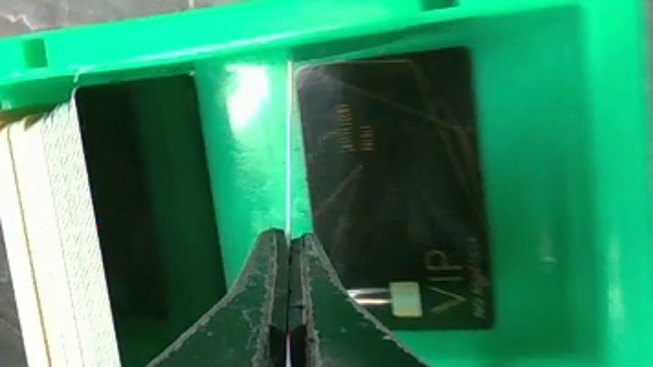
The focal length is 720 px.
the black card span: 75 millimeters.
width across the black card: 45 millimeters.
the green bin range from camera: 131 millimeters.
